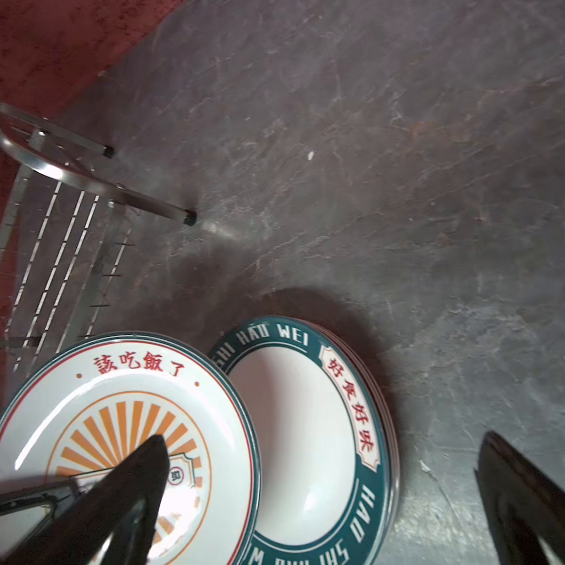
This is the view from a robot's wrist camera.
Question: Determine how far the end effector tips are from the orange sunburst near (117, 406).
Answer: about 197 millimetres

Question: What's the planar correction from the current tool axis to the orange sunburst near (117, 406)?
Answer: 141 millimetres left, then 93 millimetres down

